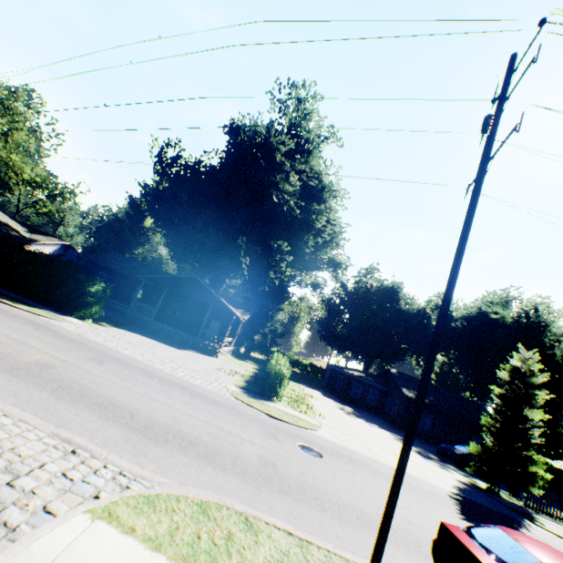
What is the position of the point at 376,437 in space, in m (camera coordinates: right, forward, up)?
(6.67, 20.56, -10.94)

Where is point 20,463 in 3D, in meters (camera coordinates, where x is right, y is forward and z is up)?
(-4.46, 4.97, -3.10)

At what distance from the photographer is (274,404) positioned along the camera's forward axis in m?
17.4

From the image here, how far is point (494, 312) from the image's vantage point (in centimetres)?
4129

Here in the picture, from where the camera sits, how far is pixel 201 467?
7258 millimetres

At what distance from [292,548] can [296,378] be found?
1393 inches

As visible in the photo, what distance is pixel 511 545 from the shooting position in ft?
19.9

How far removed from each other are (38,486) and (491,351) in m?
47.1

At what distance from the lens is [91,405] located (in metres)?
8.15

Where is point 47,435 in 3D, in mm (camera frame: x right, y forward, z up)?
(-4883, 6081, -3203)

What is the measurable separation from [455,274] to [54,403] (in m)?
10.0

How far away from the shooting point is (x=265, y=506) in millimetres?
6796

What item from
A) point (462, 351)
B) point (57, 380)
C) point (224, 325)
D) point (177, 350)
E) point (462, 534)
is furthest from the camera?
point (462, 351)

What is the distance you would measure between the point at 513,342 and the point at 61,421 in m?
43.3

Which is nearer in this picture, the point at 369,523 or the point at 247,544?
the point at 247,544

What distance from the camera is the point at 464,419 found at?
29670 millimetres

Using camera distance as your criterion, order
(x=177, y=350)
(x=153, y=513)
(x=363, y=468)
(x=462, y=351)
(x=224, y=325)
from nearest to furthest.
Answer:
1. (x=153, y=513)
2. (x=363, y=468)
3. (x=177, y=350)
4. (x=224, y=325)
5. (x=462, y=351)

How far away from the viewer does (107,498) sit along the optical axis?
4913 mm

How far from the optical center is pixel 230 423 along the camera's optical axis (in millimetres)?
11393

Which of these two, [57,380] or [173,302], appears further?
[173,302]

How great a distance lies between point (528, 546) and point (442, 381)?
7070 cm

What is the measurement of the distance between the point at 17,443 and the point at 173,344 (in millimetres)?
20882

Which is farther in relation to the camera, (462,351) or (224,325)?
(462,351)
